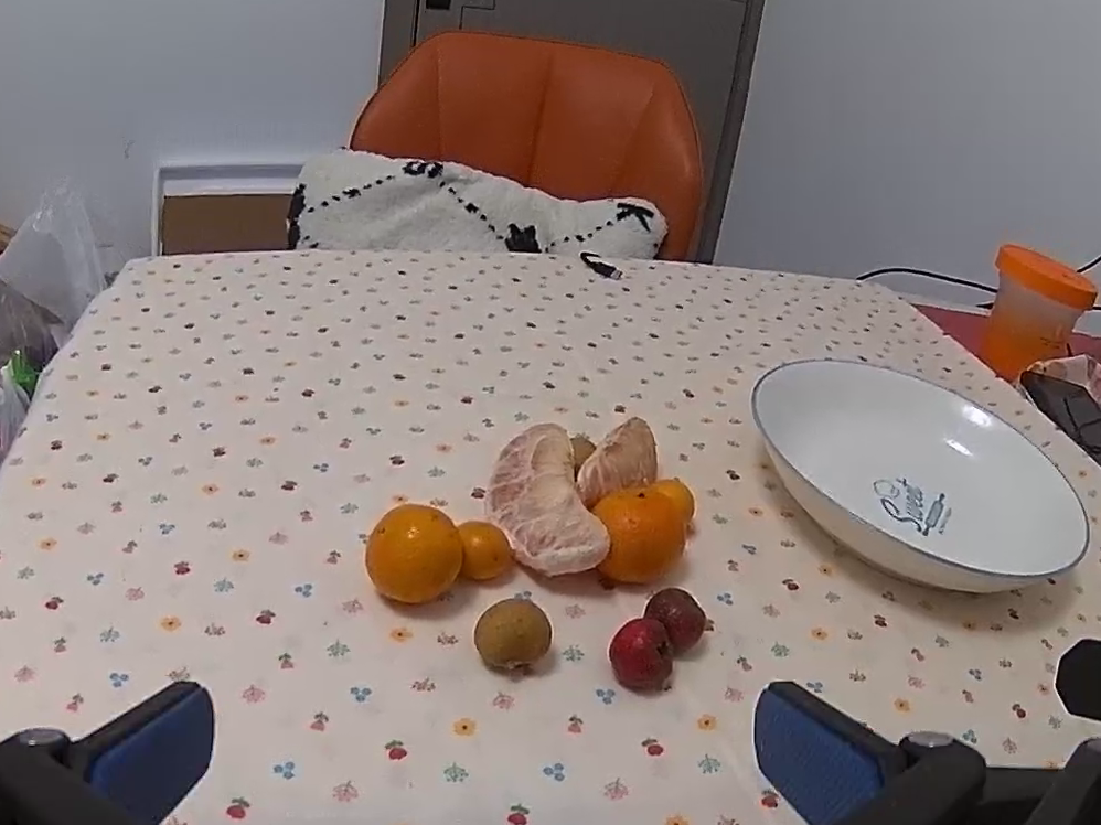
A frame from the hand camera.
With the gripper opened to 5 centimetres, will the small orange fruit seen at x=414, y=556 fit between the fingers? yes
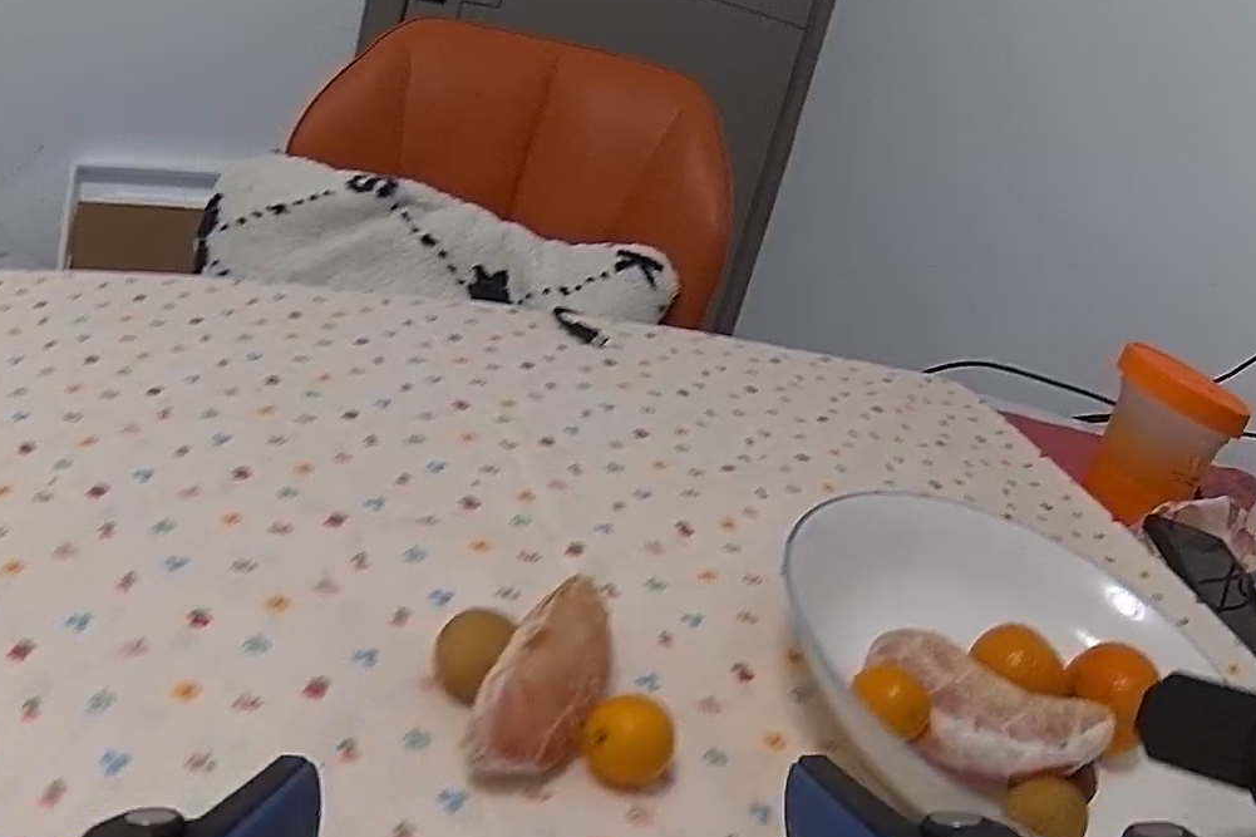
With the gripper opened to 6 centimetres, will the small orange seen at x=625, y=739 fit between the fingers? yes
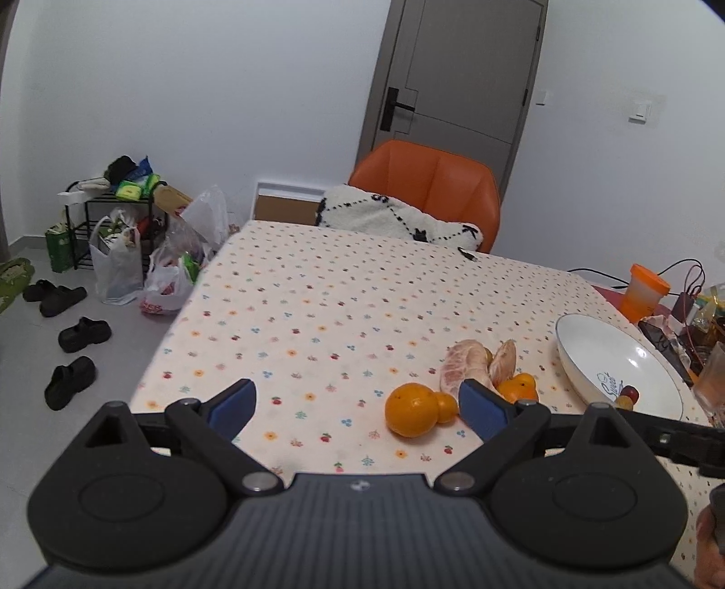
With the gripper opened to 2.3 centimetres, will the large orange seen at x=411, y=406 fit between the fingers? no
